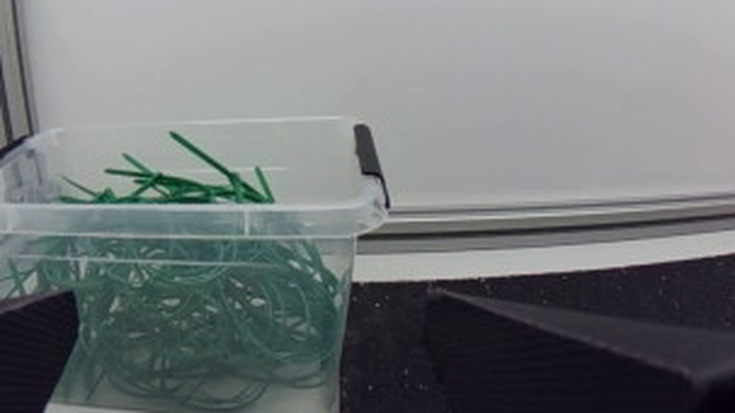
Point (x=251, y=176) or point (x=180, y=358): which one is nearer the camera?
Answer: point (x=180, y=358)
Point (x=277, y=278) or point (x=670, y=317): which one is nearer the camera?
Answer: point (x=277, y=278)
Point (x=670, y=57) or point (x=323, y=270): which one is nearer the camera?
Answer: point (x=323, y=270)
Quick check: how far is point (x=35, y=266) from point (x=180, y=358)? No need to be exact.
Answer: 0.11 m
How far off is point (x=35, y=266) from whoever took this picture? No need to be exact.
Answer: 0.30 m
